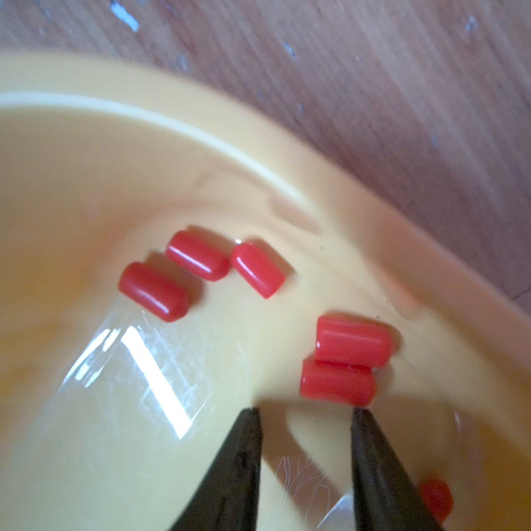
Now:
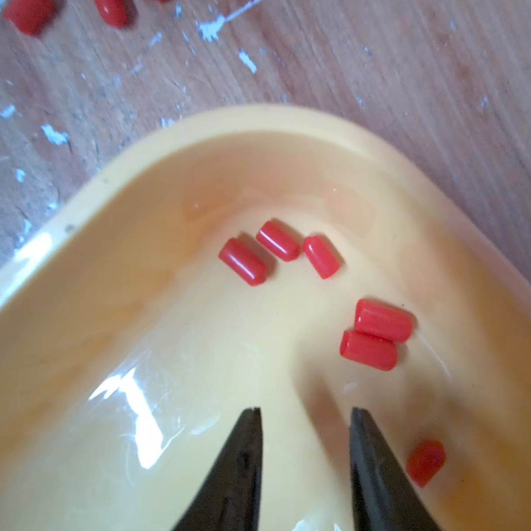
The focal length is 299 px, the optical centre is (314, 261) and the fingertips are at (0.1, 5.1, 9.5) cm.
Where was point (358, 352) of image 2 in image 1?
[323, 386]
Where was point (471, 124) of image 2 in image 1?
[452, 59]
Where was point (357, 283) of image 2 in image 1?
[312, 295]
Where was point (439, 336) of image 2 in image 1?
[430, 351]
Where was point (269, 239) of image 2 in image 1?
[184, 255]
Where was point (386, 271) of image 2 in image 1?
[347, 280]
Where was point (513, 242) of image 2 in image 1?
[522, 219]
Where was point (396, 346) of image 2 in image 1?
[373, 372]
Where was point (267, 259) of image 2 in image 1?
[188, 280]
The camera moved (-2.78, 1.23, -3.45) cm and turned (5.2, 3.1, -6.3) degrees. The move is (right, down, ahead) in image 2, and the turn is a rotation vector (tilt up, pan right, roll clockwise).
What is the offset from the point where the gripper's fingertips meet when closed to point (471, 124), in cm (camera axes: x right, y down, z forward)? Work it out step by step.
Same point in image 1: (452, 59)
Lens distortion: small
With the camera's turn undone = (452, 59) rotated by (-5.2, -3.1, 6.3) degrees = (445, 114)
Disparity in x = 445 - 471 = -26 px
Pixels from centre = 445 - 314 = 131 px
Depth = (focal length * move right - pixels from centre * move ahead) / disparity = (299 * (-2.78) - 131 * (-3.45)) / (-26) = (-831.22 - (-451.95)) / (-26) = -379.27 / (-26) = 14.6 cm
Right of the camera: about 7.7 cm
Down from the camera: about -6.2 cm
Offset = (right, down, depth) - fingertips = (7.7, -6.2, 14.6) - (0.1, 5.1, 9.5) = (7.6, -11.3, 5.1) cm
Would the fingertips close on that exact spot? no
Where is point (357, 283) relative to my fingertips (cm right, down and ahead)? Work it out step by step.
Same point in image 1: (312, 295)
Lens distortion: small
With the camera's turn undone = (312, 295) rotated by (-5.2, -3.1, 6.3) degrees = (290, 322)
Disparity in x = 290 - 357 = -67 px
Pixels from centre = 290 - 314 = -24 px
Depth = (focal length * move right - pixels from centre * move ahead) / disparity = (299 * (-2.78) - (-24) * (-3.45)) / (-67) = (-831.22 - 82.8) / (-67) = -914.02 / (-67) = 13.6 cm
Right of the camera = (x - centre x) * depth / focal length = (357 - 314) * 13.6 / 299 = 2.0 cm
Down from the camera = (y - centre y) * depth / focal length = (283 - 261) * 13.6 / 299 = 1.0 cm
Offset = (right, down, depth) - fingertips = (2.0, 1.0, 13.6) - (0.1, 5.1, 9.5) = (1.9, -4.1, 4.1) cm
Would the fingertips close on that exact spot? no
